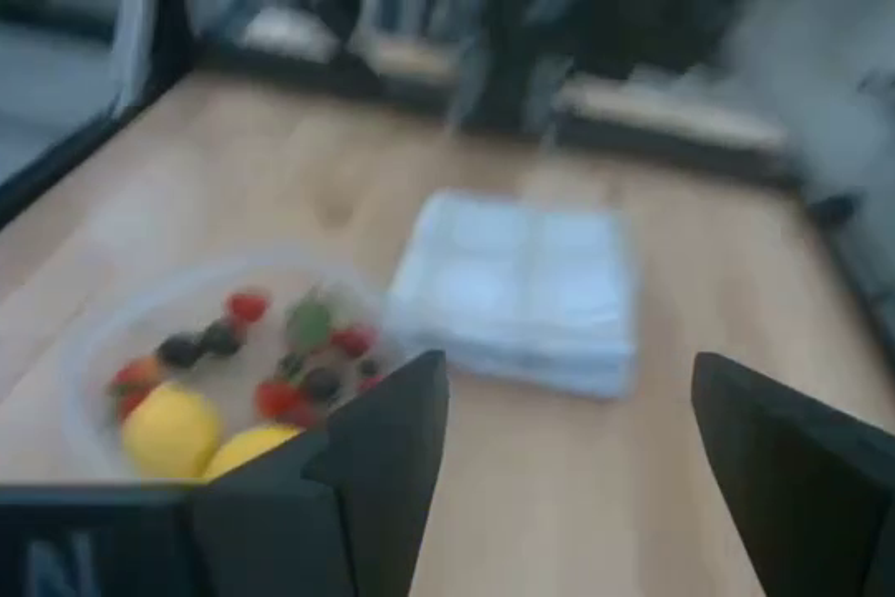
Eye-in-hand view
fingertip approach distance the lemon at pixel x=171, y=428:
13 cm
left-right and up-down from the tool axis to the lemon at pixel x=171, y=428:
left by 18 cm, down by 10 cm
